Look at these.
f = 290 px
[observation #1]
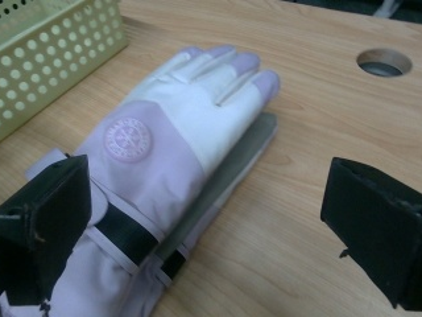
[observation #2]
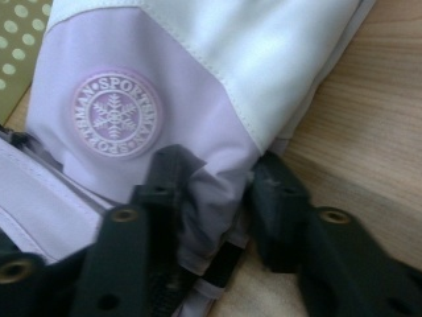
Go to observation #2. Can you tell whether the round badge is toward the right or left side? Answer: left
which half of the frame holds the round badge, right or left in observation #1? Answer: left
